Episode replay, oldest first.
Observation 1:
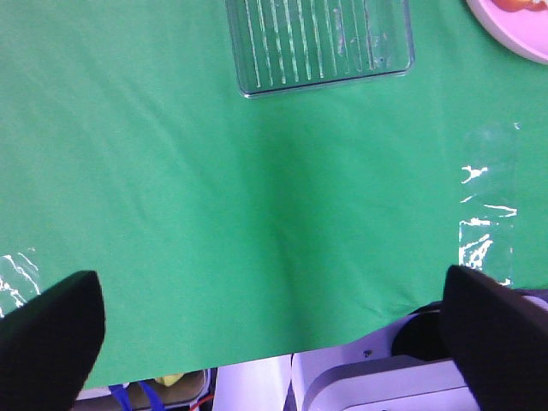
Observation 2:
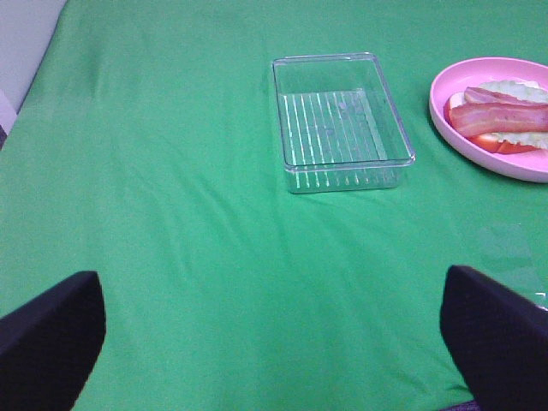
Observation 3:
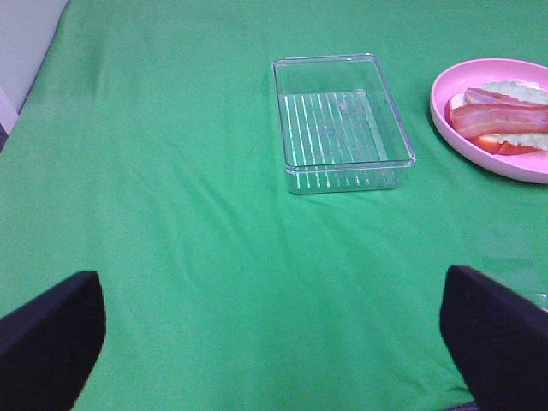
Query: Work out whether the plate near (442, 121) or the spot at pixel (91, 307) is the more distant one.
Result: The plate near (442, 121).
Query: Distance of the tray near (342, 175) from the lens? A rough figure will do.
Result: 18 inches.
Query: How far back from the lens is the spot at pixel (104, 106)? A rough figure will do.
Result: 22 inches.
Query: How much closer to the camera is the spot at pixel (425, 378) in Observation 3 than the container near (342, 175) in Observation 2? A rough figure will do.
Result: 5 inches.
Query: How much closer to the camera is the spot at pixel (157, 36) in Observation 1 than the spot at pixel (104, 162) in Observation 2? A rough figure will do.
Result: 5 inches.
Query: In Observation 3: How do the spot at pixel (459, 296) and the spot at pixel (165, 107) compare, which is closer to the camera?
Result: The spot at pixel (459, 296).
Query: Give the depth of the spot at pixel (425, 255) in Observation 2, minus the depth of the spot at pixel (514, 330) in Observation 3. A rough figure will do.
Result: 13 inches.
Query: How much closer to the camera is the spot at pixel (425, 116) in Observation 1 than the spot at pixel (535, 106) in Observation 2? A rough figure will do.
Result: 5 inches.
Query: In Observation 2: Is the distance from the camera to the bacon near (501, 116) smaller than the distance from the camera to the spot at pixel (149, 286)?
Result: No.
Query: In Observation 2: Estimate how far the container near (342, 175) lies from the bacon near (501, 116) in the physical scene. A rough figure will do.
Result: 8 inches.
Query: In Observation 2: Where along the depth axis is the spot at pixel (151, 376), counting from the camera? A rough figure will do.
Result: 13 inches.
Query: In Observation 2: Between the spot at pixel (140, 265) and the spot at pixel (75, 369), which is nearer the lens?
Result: The spot at pixel (75, 369).
